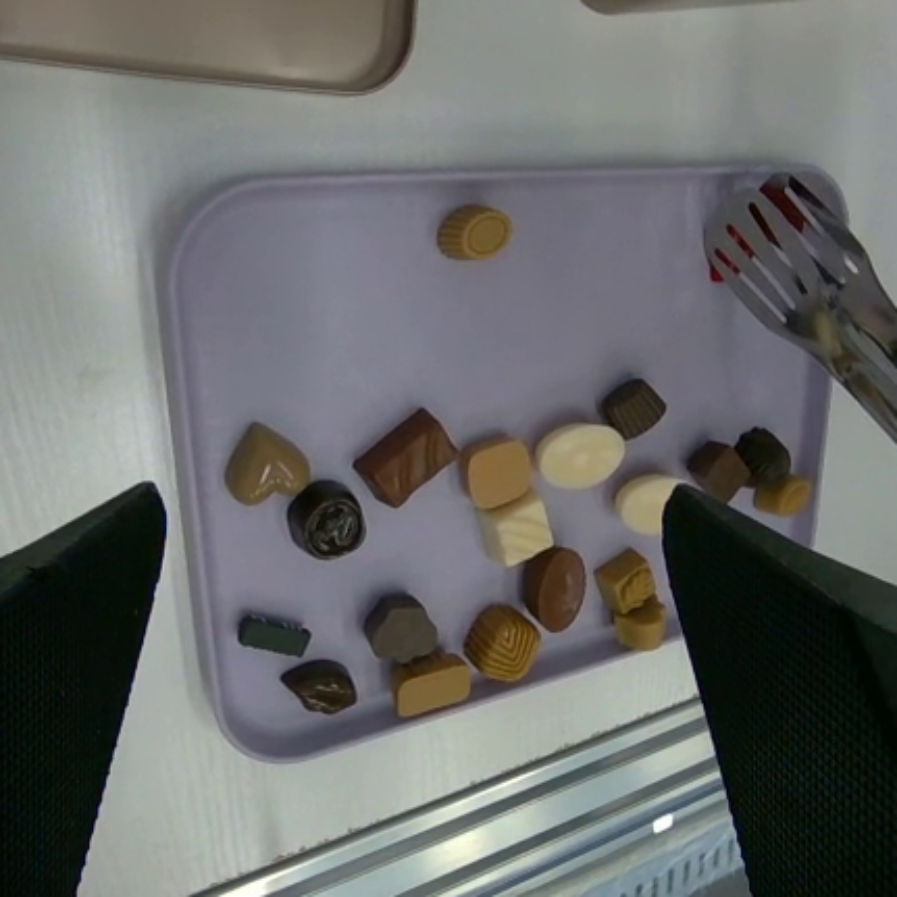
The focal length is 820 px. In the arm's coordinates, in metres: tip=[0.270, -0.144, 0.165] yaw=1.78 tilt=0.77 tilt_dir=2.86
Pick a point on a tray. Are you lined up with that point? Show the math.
Tray: at (319, 317)
Where the gripper would land, going straight down: (233, 372)
Gap right in the image ≈ 0.031 m
Gap up in the image ≈ 0.017 m
Image right, in the arm's axes = (cos(yaw), sin(yaw)) = (cos(1.78), sin(1.78)) = (-0.208, 0.978)
Image up, in the arm's axes = (-sin(yaw), cos(yaw)) = (-0.978, -0.208)
Move = gap right · image right + gap up · image up = 0.031 · (-0.208, 0.978) + 0.017 · (-0.978, -0.208) = (-0.023, 0.027) m
New position = tip + move = (0.270, -0.144) + (-0.023, 0.027) = (0.247, -0.117) m
Distance to move = √((-0.023)² + 0.027²) = 0.035 m
Lined up (within 0.02 m)? 0.035 ≥ 0.02, so no
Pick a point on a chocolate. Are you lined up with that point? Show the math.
Chocolate: at (417, 450)
Where the gripper would land, going straight down: (233, 372)
Gap right in the image ≈ 0.064 m
Gap up in the image ≈ -0.033 m
Image right, in the arm's axes = (cos(yaw), sin(yaw)) = (cos(1.78), sin(1.78)) = (-0.208, 0.978)
Image up, in the arm's axes = (-sin(yaw), cos(yaw)) = (-0.978, -0.208)
Move = gap right · image right + gap up · image up = 0.064 · (-0.208, 0.978) + (-0.033) · (-0.978, -0.208) = (0.019, 0.069) m
New position = tip + move = (0.270, -0.144) + (0.019, 0.069) = (0.289, -0.075) m
Distance to move = √(0.019² + 0.069²) = 0.072 m
Lined up (within 0.02 m)? 0.072 ≥ 0.02, so no
